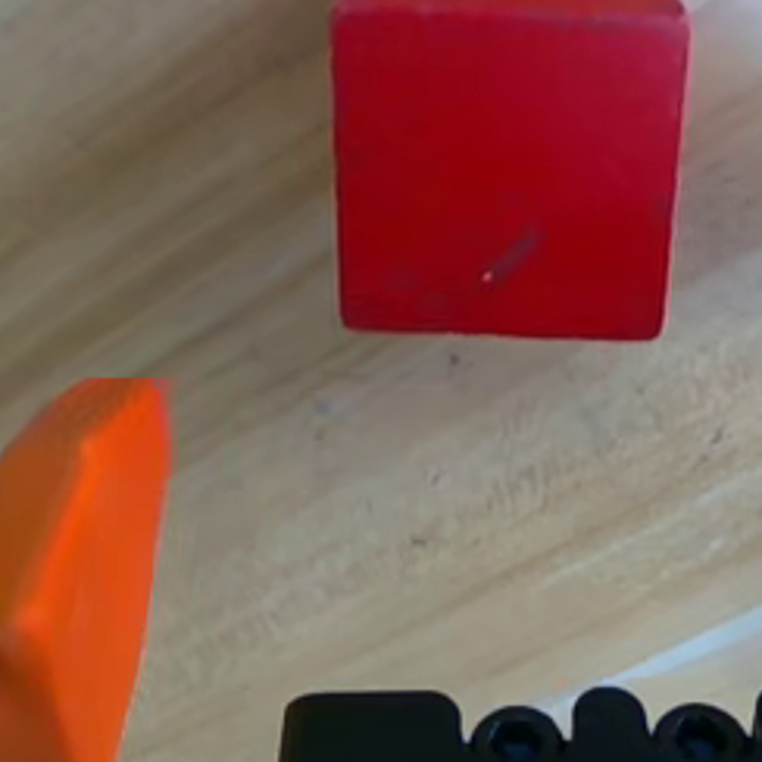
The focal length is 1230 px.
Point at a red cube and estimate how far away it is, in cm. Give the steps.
Location: (510, 85)
Endpoints: (334, 138), (674, 150)
Size in pixels = sqrt((674 - 334)^2 + (150 - 138)^2) = 340 px
Physical size ≈ 3.9 cm
Distance = focal length * physical size / size in pixels = 1230 * 3.9 / 340 = 14.1 cm
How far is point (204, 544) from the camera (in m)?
0.219
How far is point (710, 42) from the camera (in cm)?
17.4
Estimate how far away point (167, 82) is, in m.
0.181
